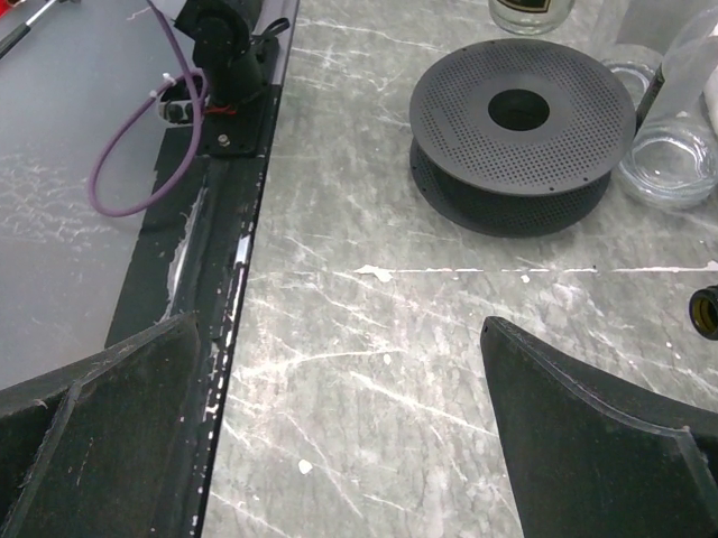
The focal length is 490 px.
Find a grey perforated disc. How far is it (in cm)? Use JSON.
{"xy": [543, 159], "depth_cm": 41.2}
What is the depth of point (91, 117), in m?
0.596
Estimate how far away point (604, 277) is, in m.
0.425
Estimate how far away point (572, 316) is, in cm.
41.0
